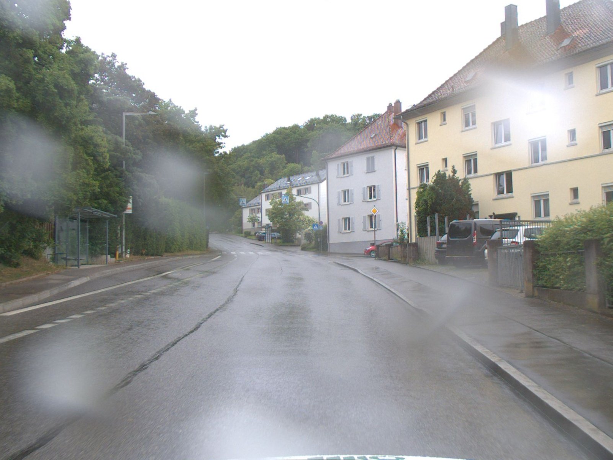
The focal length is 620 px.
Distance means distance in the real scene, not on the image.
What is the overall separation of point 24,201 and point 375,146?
151 ft

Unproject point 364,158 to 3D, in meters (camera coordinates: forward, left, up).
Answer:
(61.55, -5.79, 6.81)

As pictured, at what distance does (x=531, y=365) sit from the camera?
21.8 ft

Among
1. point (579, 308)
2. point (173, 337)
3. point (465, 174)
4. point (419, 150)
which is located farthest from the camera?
point (419, 150)

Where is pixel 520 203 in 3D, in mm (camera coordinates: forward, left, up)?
(33199, -11617, 1383)

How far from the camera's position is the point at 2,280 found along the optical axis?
1732 centimetres

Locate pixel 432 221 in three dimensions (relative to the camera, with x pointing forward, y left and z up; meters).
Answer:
(32.87, -6.74, 0.41)

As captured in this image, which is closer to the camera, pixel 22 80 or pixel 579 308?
pixel 579 308

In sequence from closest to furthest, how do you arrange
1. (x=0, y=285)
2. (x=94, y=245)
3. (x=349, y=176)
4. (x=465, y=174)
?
(x=0, y=285)
(x=94, y=245)
(x=465, y=174)
(x=349, y=176)

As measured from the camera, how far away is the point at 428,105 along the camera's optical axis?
38439 mm

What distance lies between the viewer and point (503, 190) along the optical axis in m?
35.9

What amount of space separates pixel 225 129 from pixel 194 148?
825 cm

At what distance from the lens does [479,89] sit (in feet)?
115

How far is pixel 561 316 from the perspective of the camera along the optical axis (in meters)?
9.93

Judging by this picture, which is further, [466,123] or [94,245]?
[466,123]

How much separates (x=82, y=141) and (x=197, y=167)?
44580mm

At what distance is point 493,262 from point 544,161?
1729 cm

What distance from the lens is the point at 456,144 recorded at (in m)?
37.3

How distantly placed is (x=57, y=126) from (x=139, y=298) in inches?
242

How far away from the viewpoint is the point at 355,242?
205ft

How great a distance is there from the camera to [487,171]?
3522 centimetres

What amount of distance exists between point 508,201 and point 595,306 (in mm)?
24286

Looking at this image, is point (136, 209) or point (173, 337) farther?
point (136, 209)
